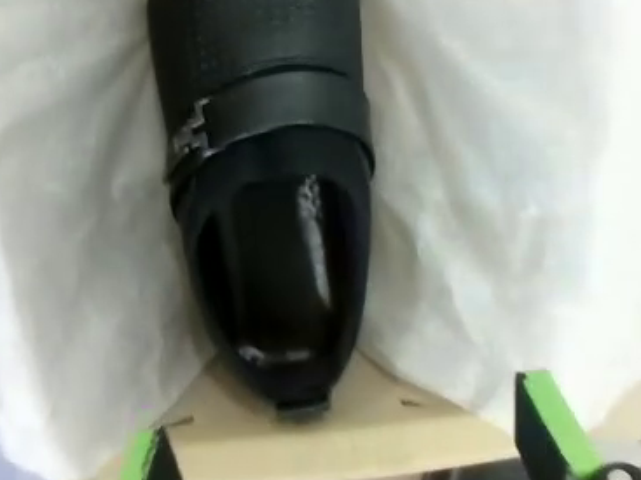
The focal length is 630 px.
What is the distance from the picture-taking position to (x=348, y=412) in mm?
272

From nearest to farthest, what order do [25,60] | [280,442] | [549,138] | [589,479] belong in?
[589,479], [25,60], [549,138], [280,442]

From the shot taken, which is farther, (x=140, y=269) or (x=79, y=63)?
(x=140, y=269)

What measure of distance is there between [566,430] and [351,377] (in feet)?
0.629

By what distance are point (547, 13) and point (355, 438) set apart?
182mm

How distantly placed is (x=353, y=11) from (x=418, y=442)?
7.00 inches

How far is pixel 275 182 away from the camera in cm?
22.2

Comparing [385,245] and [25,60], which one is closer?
[25,60]

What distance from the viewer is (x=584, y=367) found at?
23.9 cm

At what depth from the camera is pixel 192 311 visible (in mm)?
300

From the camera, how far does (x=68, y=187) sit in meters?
0.226

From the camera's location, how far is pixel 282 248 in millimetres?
235

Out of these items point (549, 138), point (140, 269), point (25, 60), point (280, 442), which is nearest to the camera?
point (25, 60)

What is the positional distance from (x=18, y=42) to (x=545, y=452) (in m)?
0.187

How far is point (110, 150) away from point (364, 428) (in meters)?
0.160

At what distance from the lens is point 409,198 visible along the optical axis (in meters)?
0.263

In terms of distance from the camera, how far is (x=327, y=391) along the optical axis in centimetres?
25.6

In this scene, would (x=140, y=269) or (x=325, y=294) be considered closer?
(x=325, y=294)

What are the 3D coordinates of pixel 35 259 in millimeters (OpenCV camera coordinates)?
(-100, 7, 208)

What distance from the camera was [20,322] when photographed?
0.658 ft

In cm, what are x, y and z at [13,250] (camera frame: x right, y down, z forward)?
(-10.2, 0.4, 19.4)

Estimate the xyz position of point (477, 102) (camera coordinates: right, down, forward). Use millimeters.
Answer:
(59, -51, 230)

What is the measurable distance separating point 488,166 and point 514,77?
36 millimetres
